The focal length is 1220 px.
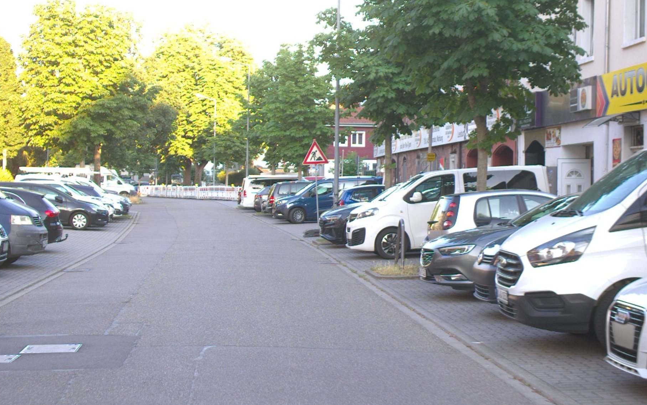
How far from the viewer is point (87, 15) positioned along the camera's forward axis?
5363 cm

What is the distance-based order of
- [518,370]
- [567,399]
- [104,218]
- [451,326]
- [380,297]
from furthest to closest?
[104,218] > [380,297] > [451,326] > [518,370] > [567,399]

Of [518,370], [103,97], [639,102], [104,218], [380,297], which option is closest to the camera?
[518,370]

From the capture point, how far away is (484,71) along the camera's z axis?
788 inches

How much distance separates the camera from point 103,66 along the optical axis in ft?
172

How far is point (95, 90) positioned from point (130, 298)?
35.5 meters

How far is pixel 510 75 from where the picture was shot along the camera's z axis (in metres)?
20.7

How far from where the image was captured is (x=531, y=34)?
20.4m

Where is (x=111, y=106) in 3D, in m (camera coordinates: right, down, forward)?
(-8.95, -4.03, 51.35)

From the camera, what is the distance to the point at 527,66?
20.0m

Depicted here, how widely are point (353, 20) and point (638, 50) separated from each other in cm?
1011

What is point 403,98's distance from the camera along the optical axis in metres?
31.8

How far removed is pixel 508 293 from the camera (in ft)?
39.5

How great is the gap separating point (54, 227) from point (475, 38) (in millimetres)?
9066

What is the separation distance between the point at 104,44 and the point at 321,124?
36.3 feet

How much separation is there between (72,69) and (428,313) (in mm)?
37535

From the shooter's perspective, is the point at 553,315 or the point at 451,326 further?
the point at 451,326

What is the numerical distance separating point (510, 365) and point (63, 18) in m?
44.8

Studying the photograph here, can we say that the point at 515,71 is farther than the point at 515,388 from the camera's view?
Yes

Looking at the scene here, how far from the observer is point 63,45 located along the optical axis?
52.6 metres

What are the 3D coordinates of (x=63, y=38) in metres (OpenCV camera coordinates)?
(-11.17, -7.00, 52.40)

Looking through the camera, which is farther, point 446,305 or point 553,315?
point 446,305

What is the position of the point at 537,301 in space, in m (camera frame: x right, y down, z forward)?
(1.97, 0.90, 11.25)
